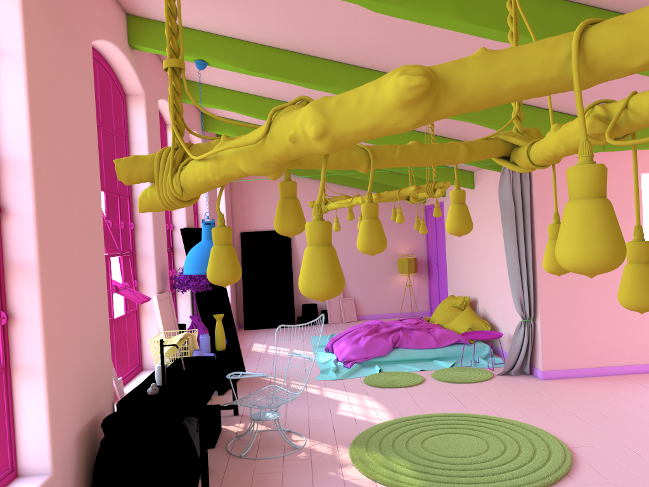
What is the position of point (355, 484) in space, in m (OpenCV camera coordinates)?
(0.24, 1.86, 4.46)

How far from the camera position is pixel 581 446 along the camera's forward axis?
498 cm

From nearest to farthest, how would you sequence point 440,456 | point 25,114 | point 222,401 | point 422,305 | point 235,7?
point 25,114 → point 235,7 → point 440,456 → point 222,401 → point 422,305

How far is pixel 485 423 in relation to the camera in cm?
557

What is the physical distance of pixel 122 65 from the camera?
528 cm

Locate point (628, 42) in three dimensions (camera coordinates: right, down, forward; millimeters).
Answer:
(458, -313, 847)

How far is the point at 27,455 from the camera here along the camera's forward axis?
3186 millimetres

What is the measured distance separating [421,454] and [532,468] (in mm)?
901

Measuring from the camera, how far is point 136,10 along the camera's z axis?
16.5 feet

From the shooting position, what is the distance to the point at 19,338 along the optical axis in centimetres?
317

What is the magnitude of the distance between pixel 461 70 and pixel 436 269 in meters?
11.6

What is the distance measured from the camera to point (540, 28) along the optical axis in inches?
131

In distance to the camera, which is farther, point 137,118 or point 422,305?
point 422,305

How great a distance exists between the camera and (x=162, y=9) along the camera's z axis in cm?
488

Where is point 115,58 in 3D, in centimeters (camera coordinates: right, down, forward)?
(-190, -175, 512)

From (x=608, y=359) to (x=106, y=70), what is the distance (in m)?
6.75

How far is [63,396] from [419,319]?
7.47 meters

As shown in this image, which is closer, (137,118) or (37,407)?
(37,407)

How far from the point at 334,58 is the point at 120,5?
77.2 inches

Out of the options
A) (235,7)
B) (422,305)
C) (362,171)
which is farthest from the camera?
(422,305)

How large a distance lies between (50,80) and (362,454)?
376 centimetres

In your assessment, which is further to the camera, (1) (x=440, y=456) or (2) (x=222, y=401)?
(2) (x=222, y=401)

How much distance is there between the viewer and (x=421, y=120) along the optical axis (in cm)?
97
